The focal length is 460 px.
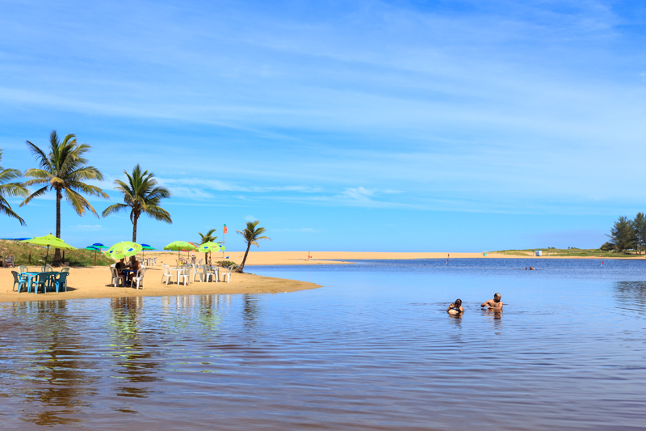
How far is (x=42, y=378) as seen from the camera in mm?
7570

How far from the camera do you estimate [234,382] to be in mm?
7562

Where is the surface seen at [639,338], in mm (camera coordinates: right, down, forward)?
(8838, 3423, 12766)

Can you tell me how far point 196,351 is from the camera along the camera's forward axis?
400 inches

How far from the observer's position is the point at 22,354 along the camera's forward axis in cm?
942

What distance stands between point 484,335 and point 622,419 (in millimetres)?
7170

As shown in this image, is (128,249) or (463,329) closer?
(463,329)

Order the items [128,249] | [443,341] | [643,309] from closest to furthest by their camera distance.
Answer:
[443,341] < [643,309] < [128,249]

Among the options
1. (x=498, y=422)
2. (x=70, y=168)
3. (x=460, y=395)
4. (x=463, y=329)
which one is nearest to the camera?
(x=498, y=422)

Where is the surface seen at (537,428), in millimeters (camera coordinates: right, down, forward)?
(2610, 2586, 5574)

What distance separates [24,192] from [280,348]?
104ft

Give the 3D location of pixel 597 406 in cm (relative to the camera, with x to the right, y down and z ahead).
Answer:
(391, 272, 653)

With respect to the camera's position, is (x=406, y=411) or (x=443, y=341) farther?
(x=443, y=341)

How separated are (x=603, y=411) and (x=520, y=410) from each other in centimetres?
118

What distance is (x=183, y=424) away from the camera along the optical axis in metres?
5.48

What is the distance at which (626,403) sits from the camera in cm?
667

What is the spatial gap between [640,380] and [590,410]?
2617mm

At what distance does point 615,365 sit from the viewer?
30.3ft

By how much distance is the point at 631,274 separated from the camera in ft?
190

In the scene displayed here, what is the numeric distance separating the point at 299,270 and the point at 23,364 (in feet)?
196

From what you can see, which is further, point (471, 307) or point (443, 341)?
point (471, 307)

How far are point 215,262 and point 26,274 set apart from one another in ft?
134

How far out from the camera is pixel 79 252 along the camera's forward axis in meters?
42.4
